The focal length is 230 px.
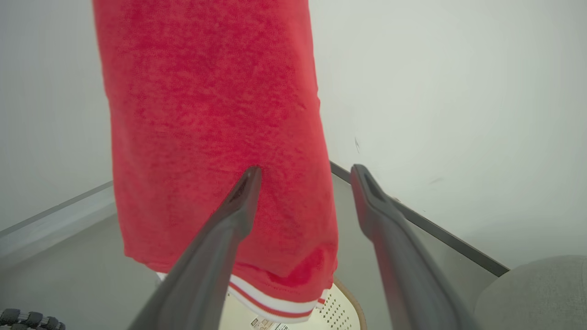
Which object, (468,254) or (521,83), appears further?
(468,254)

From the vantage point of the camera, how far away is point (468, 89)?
0.541 meters

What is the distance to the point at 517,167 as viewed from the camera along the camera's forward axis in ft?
1.748

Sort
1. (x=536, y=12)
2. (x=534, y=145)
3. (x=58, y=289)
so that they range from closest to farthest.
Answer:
(x=536, y=12)
(x=534, y=145)
(x=58, y=289)

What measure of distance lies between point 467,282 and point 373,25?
82.0 centimetres

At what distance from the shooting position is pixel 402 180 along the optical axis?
2.500 ft

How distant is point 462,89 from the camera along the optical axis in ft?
1.799

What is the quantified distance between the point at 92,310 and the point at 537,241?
116.8 cm

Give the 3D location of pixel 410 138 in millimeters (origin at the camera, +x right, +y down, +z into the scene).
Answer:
(354, -131, 689)

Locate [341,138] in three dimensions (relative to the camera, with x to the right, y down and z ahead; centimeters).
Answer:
(18.4, -16.3, 86.9)

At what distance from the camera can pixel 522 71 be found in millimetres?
459

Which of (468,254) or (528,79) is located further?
(468,254)

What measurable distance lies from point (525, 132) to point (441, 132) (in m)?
0.172

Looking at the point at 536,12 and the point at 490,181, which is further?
the point at 490,181

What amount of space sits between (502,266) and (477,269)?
7.1cm

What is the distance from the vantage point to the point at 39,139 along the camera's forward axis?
0.539 metres

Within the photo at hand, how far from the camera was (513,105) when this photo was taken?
0.492m

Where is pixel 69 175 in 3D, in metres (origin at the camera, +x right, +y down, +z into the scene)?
(-0.680, -0.016, 0.673)

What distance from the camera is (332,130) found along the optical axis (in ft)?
2.901

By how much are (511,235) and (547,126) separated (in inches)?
11.84

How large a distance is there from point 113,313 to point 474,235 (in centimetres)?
103.2

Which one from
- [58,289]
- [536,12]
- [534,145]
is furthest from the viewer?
[58,289]

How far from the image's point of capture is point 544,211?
527mm
